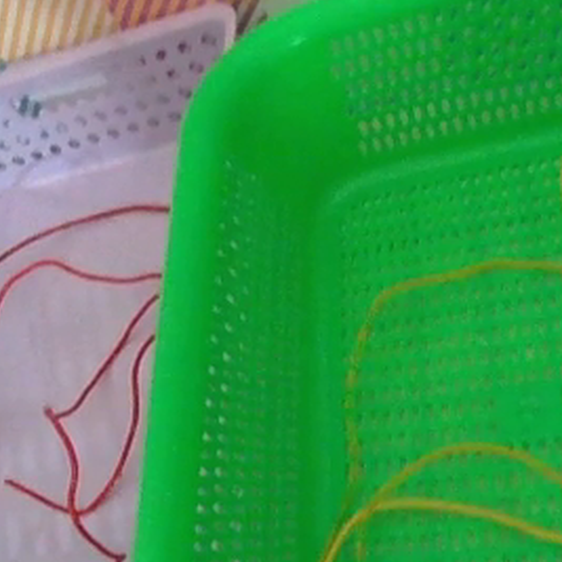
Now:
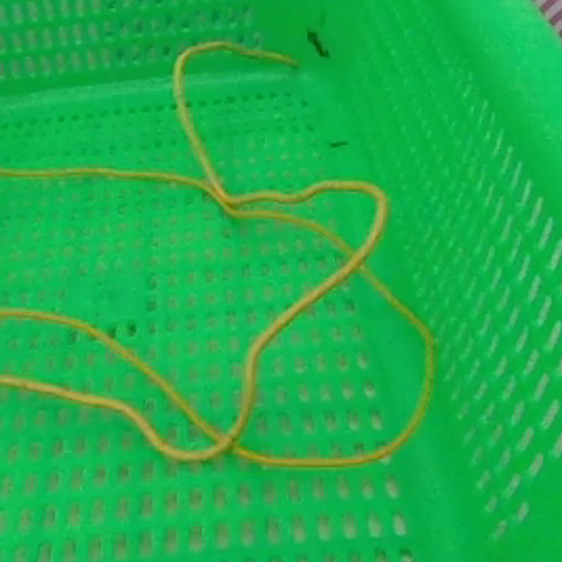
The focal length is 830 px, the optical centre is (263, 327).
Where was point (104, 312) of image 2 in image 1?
[531, 427]
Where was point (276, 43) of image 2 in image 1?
out of view
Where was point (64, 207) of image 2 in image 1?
[467, 300]
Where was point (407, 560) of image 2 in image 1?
out of view
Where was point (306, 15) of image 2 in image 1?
out of view
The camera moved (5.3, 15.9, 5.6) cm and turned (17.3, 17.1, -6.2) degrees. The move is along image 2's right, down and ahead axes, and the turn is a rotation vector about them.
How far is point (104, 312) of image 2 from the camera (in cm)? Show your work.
Match in image 1: (531, 427)
Lens distortion: small
Without the rotation = (531, 427) rotated by (-17.3, -17.1, 6.2) degrees = (258, 706)
Disparity in y = 706 - 312 = 394 px
Pixels from centre = 706 - 327 = 379 px
Depth = (focal length * move down - pixels from centre * move ahead) / disparity = (830 * 15.9 - 379 * 5.6) / 394 = (13197 - 2122.4) / 394 = 11074.6 / 394 = 28.1 cm
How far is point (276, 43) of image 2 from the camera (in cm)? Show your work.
Match in image 1: out of view, so can't triangulate
Depth ≈ 38.4 cm
